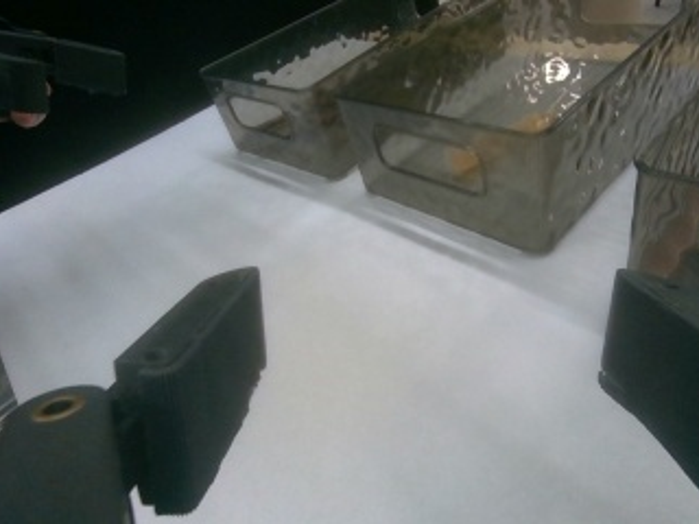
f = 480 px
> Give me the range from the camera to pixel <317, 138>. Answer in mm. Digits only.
354
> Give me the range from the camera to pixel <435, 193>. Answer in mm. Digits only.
289
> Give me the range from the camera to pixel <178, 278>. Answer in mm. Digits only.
338
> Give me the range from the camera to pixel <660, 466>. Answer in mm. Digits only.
164
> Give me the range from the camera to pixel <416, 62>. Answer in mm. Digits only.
343
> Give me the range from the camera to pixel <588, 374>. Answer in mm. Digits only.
198
